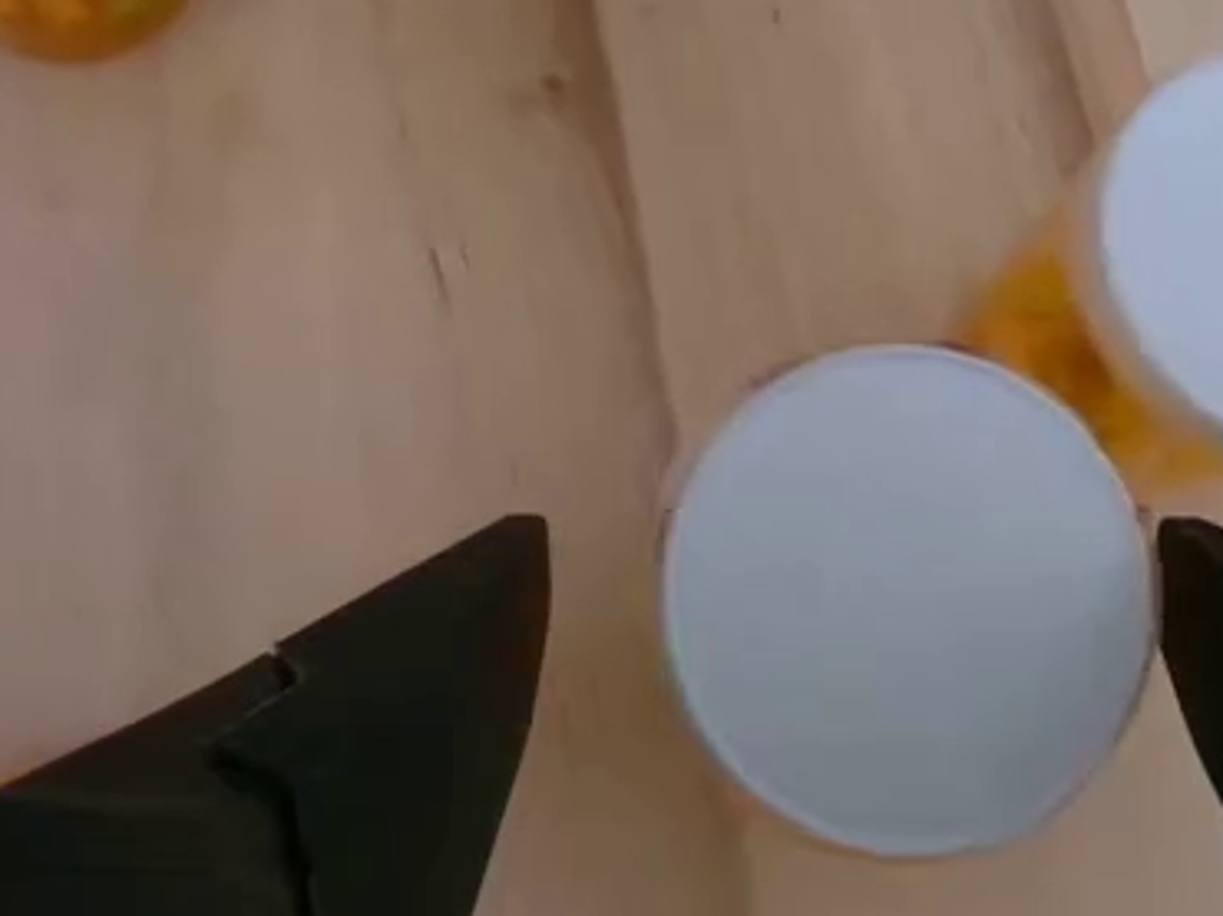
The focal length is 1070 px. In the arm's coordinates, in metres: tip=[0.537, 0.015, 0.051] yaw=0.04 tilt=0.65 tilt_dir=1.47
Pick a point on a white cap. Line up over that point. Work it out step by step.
White cap: at (910, 603)
Going straight down, the gripper lands at: (873, 556)
Gap right in the picture ≈ 0.001 m
Gap up in the picture ≈ -0.006 m
Picture right, in the arm's axes = (cos(yaw), sin(yaw)) = (cos(0.04), sin(0.04)) = (0.999, 0.040)
Picture up, in the arm's axes = (-sin(yaw), cos(yaw)) = (-0.040, 0.999)
Move = gap right · picture right + gap up · picture up = 0.001 · (0.999, 0.040) + (-0.006) · (-0.040, 0.999) = (0.001, -0.006) m
Target = tip + move = (0.537, 0.015) + (0.001, -0.006) = (0.538, 0.009) m
Length of the move = √(0.001² + (-0.006)²) = 0.006 m
Already lined up (within 0.02 m)? 0.006 < 0.02, so yes
